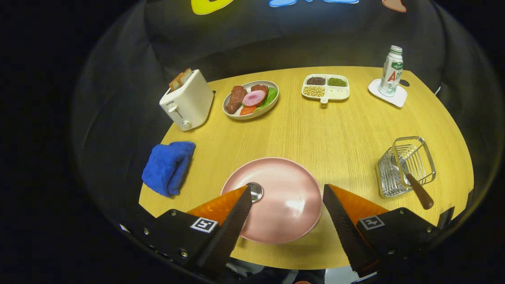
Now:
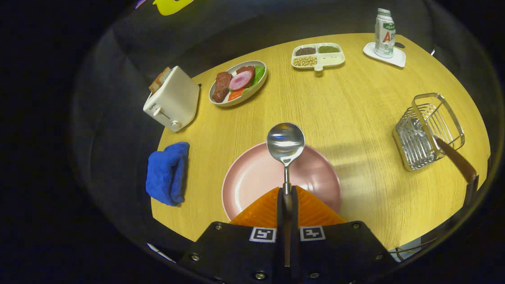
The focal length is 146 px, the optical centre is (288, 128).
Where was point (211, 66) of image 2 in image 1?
[228, 76]
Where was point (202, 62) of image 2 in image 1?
[221, 70]
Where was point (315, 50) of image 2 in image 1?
[325, 81]
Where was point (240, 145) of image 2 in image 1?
[243, 156]
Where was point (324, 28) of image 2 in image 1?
[339, 59]
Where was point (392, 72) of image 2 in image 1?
[389, 111]
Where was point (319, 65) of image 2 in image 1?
[325, 98]
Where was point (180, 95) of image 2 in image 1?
[196, 99]
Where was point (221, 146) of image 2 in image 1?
[225, 154]
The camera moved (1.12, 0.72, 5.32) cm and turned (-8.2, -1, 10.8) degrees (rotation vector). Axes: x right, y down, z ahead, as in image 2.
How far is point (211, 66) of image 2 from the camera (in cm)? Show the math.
In image 1: (228, 76)
Lens distortion: too large to triangulate
Estimated depth ≈ 61.7 cm
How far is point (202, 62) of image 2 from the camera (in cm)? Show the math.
In image 1: (221, 70)
Lens distortion: too large to triangulate
Estimated depth ≈ 57.4 cm
